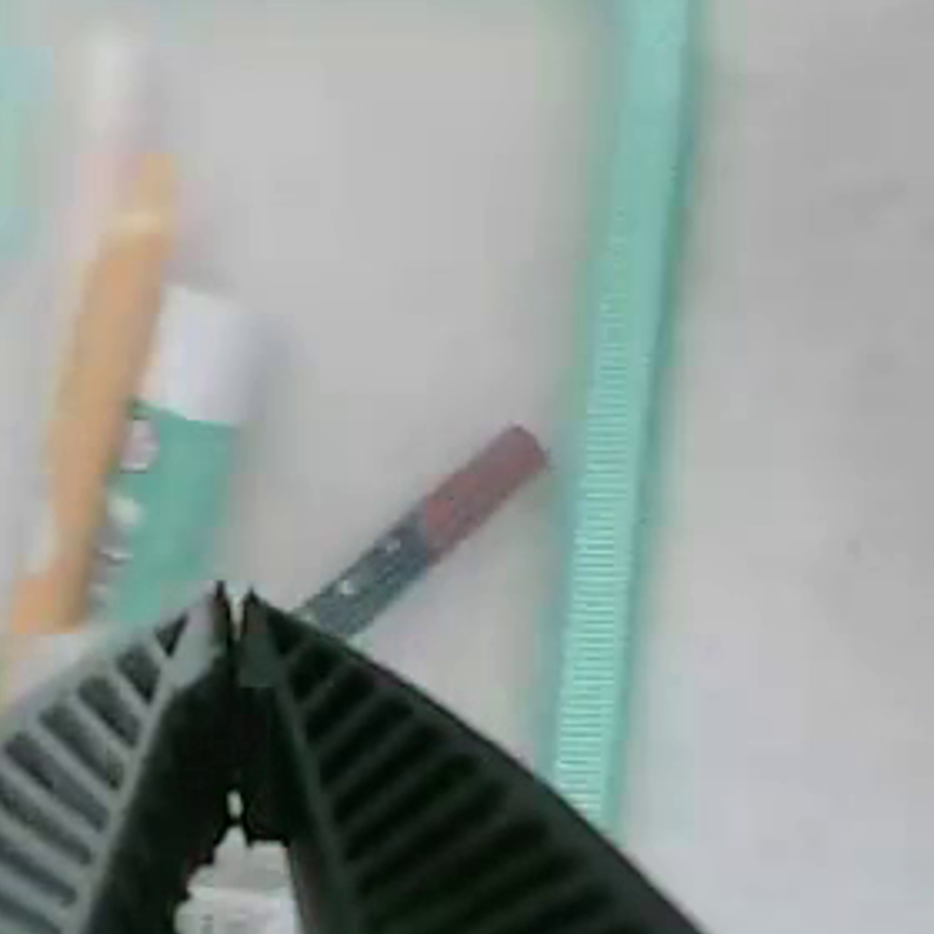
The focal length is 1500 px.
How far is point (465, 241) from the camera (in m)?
0.281
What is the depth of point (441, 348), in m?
0.284
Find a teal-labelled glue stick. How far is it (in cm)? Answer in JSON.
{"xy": [168, 492], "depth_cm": 29.2}
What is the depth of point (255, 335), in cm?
29.2
